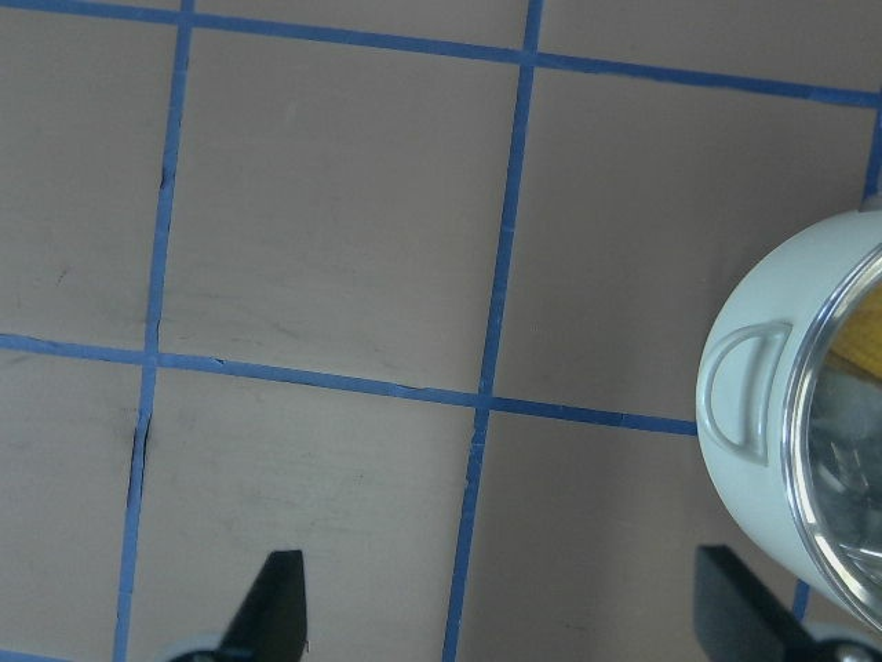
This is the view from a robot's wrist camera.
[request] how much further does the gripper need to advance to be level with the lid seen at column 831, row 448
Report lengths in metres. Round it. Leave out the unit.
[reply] 0.24
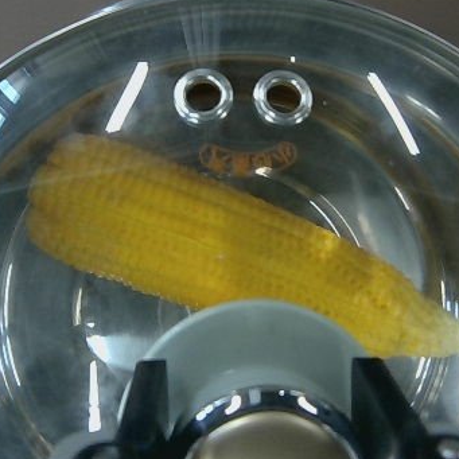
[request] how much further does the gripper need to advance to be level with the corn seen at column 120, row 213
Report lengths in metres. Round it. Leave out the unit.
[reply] 0.07
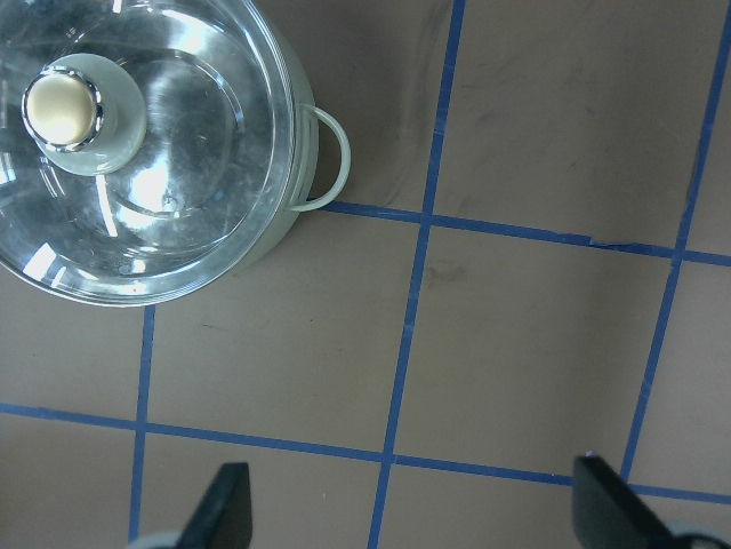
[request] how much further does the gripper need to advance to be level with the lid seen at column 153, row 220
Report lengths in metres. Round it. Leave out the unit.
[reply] 0.24
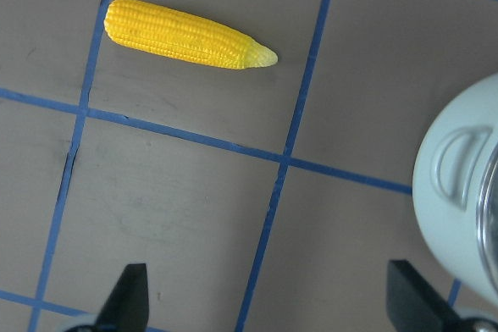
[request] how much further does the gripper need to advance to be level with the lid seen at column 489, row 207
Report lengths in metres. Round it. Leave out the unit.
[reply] 0.17
